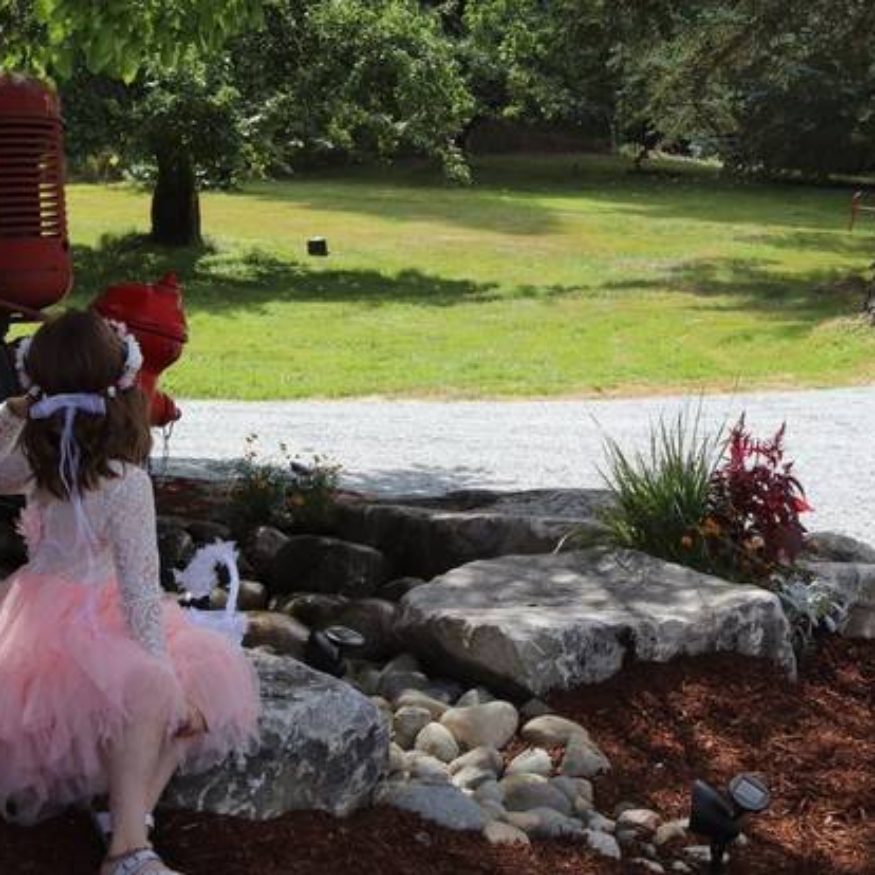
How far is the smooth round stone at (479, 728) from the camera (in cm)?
471.5
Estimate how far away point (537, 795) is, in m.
4.375
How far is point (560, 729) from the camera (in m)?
4.711
